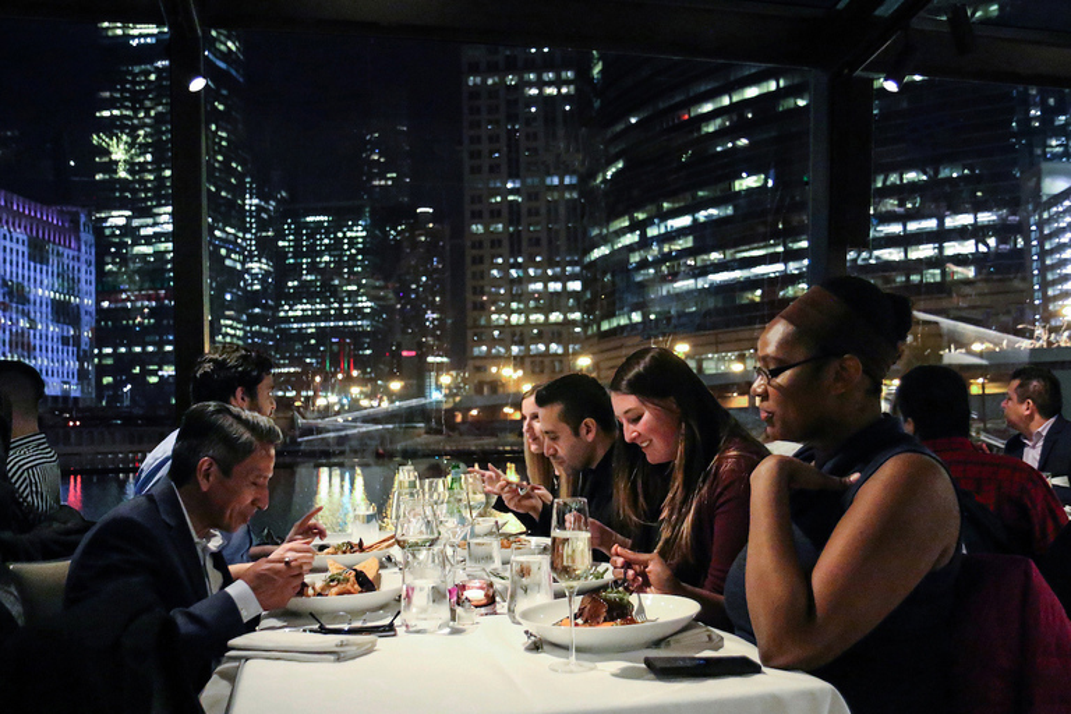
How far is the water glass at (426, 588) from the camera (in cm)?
168.7
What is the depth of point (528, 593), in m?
1.68
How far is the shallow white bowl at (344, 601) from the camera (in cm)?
180.3
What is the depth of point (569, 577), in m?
1.49
